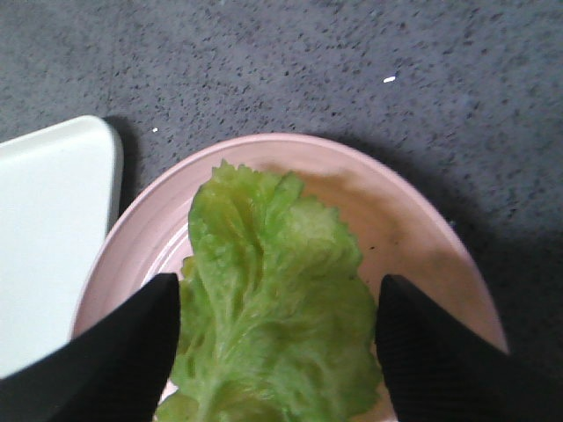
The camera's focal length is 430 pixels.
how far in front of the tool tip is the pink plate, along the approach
4.6 centimetres
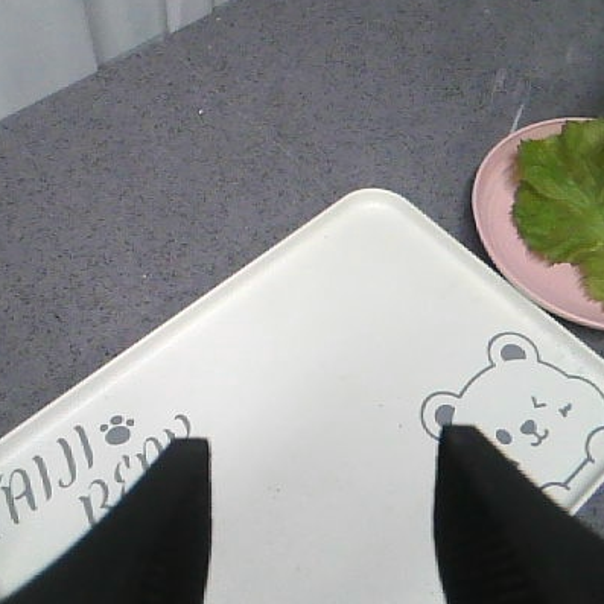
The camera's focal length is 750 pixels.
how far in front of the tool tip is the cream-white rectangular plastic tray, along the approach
34.7 centimetres
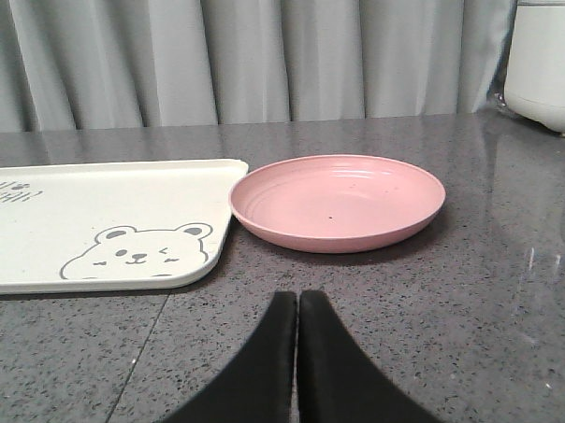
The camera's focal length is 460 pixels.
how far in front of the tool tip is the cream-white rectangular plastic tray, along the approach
30.1 centimetres
